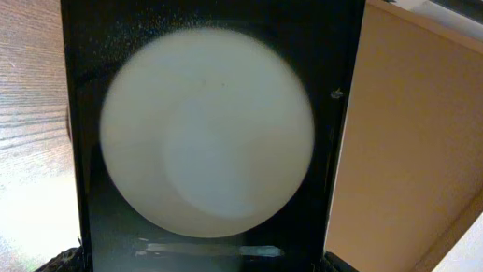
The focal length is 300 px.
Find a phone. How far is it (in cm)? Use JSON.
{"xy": [206, 69], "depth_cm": 7.1}
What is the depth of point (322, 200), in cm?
8.4
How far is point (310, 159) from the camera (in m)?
0.079
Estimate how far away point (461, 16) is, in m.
0.738
